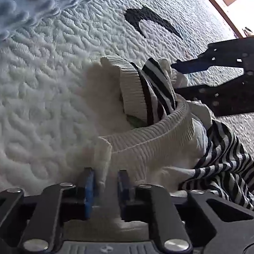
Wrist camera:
Tell me the distance from the camera to the spot at <64, 121>. Answer in a sentence.
In this image, the depth of the spot at <64, 121> is roughly 19.4 cm.

Depth reading at the spot at <168, 111>? Answer in a sentence.
From the lens, the spot at <168, 111> is about 23.4 cm away.

Measure the straight-line distance from the spot at <152, 213> to the spot at <164, 212>. Answer in a sentence.
The vector from the spot at <152, 213> to the spot at <164, 212> has a length of 0.4 cm.

Please tell me the depth of the spot at <130, 123> as seen from the camera. Answer in a sentence.
The spot at <130, 123> sits 24.1 cm from the camera.

What's the range from the camera to the spot at <164, 212>? Answer in a sentence.
The distance from the camera to the spot at <164, 212> is 8.0 cm.

In the actual world, the spot at <64, 121> is how far from the spot at <86, 159>? Answer in a sentence.
The distance from the spot at <64, 121> to the spot at <86, 159> is 3.7 cm.

How far apart, point to point, are the spot at <168, 111> and the spot at <210, 250>? Answer in a sentence.
The segment joining the spot at <168, 111> and the spot at <210, 250> has a length of 18.3 cm.

